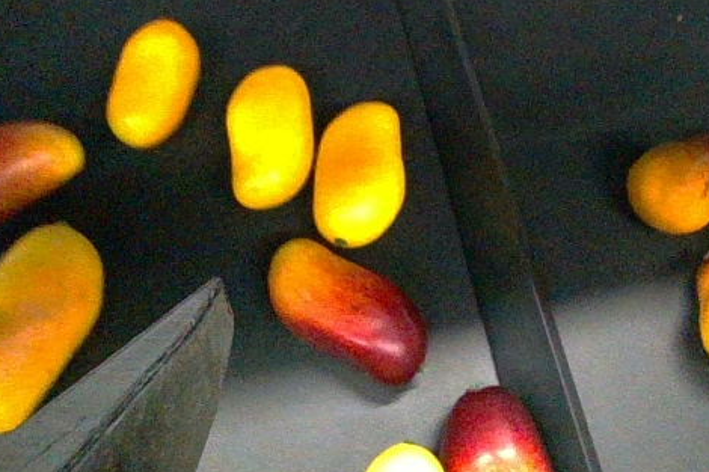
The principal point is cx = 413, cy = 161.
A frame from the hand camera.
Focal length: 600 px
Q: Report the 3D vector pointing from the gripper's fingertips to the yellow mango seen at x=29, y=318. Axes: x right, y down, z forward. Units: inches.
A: -9.1, 2.7, 9.7
